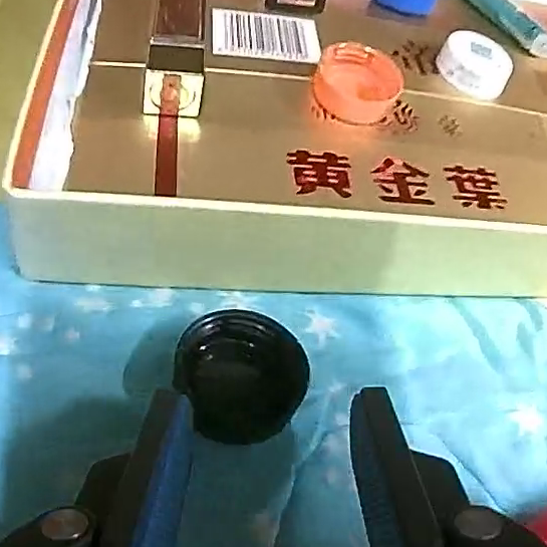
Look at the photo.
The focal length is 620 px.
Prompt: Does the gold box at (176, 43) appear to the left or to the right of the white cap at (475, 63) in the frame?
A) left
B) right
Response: A

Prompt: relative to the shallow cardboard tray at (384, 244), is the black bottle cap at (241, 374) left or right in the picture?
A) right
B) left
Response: B

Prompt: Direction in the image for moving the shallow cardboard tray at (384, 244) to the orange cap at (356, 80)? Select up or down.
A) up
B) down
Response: A

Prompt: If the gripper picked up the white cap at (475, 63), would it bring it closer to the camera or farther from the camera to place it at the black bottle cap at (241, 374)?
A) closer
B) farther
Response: A

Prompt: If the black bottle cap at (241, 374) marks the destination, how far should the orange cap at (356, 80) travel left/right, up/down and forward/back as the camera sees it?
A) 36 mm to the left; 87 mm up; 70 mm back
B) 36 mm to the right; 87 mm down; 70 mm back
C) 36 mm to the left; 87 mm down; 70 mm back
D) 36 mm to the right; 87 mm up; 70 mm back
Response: C

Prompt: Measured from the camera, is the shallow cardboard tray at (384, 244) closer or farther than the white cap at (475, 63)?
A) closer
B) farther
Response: A

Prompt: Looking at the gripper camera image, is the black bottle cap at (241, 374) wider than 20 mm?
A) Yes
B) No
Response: A

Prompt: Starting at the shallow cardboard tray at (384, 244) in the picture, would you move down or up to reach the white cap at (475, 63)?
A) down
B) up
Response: B

